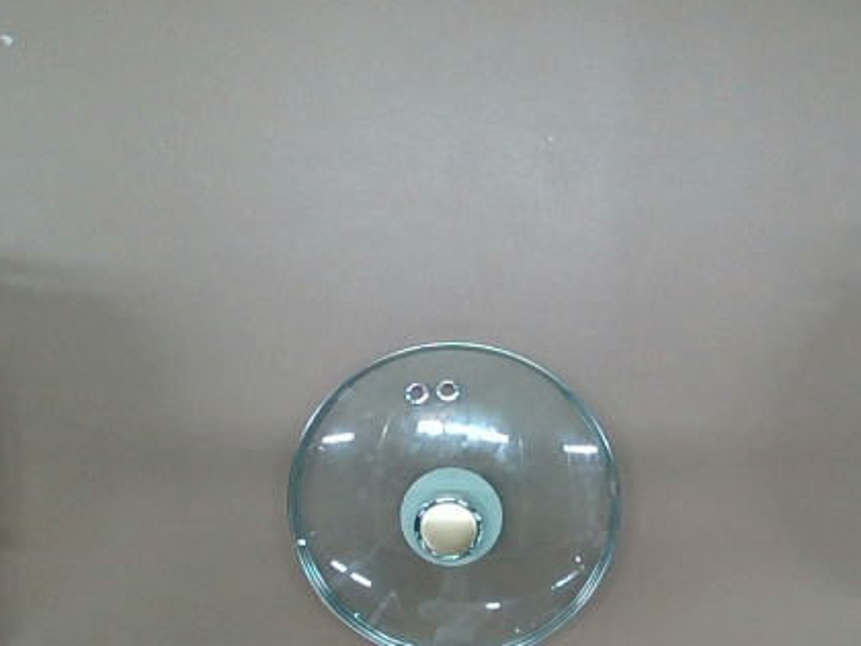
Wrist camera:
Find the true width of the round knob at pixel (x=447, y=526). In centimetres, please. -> Best guess: 4.1 centimeters.
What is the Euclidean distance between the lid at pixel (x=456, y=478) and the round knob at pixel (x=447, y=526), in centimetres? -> Estimated: 3.9 centimeters.
